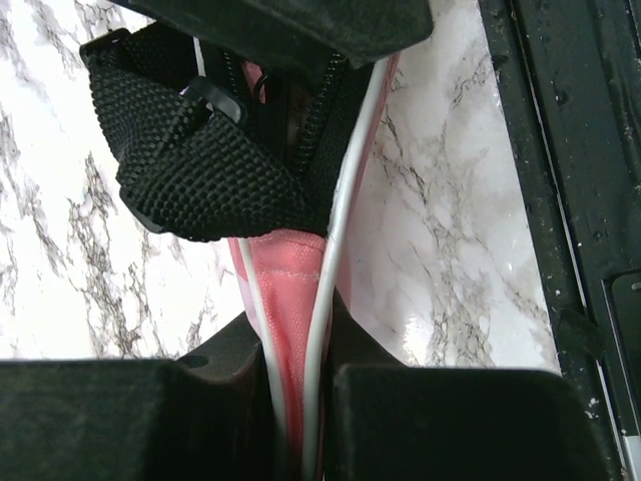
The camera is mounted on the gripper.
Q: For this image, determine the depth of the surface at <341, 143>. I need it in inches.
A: Approximately 3.2 in.
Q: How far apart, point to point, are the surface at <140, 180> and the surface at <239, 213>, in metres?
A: Approximately 0.017 m.
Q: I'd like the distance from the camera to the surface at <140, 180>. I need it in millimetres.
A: Approximately 66 mm.
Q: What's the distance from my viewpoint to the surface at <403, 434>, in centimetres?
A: Approximately 3.0 cm.
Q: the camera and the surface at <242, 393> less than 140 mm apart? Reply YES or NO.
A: YES.
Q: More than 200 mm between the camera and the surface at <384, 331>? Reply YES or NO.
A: YES.
